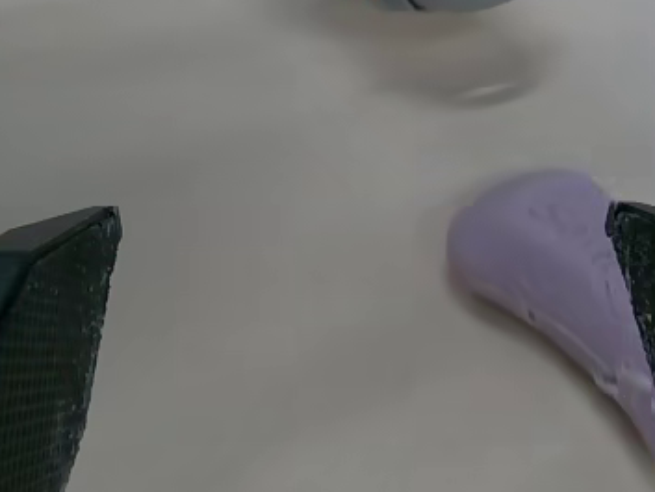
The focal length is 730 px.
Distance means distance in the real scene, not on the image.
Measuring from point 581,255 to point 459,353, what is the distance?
38mm

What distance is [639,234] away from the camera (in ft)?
0.316

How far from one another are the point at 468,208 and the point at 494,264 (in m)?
0.019

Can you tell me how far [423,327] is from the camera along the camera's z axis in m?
0.179

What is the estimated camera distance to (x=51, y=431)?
77 millimetres

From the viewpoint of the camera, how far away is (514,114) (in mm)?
249

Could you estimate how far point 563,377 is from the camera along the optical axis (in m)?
0.171

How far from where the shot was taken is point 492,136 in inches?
9.38

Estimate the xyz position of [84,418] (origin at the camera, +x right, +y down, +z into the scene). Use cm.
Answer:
(-3.0, 2.1, 8.9)

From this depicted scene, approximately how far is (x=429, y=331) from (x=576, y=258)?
3.9 cm

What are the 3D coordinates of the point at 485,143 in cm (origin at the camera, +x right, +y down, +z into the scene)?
(5.1, -3.3, 23.4)

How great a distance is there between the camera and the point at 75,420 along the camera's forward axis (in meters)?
0.085

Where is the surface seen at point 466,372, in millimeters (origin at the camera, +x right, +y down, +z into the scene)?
(32, 29, 171)

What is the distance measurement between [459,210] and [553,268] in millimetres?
37

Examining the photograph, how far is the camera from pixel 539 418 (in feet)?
0.534

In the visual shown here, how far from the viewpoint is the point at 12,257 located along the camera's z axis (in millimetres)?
72
